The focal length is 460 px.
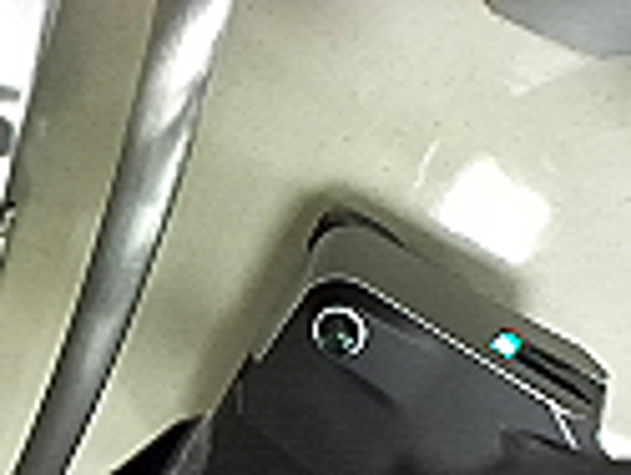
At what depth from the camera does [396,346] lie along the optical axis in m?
0.452

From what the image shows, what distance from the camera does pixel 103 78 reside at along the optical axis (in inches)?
29.38

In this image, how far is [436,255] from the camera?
714 millimetres

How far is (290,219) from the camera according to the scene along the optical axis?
0.744 metres

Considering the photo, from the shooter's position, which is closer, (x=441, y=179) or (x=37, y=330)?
(x=441, y=179)

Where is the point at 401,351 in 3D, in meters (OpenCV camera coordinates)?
(0.083, 0.111, 0.452)

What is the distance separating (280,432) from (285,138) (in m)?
0.425

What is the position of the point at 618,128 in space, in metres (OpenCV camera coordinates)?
(0.401, -0.145, 0.637)

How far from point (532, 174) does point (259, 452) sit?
530 mm

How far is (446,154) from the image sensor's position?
2.235 ft

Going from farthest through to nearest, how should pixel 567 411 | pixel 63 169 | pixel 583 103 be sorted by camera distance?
pixel 63 169 → pixel 583 103 → pixel 567 411

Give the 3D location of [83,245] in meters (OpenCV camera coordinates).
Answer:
(-0.441, 0.014, 0.837)

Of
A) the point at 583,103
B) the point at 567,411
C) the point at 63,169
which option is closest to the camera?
the point at 567,411

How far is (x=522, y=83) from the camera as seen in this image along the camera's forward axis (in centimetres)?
64.5

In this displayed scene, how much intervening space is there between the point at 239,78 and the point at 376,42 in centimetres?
21.1

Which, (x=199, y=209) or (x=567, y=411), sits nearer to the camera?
(x=567, y=411)

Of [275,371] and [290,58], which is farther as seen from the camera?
[290,58]

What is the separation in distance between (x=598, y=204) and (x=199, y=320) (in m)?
0.656

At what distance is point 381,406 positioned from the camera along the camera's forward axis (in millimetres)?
471

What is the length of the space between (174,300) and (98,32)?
1.566ft

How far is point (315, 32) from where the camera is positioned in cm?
67.1

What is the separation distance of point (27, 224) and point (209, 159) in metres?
0.420

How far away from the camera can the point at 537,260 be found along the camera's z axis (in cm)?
69.1
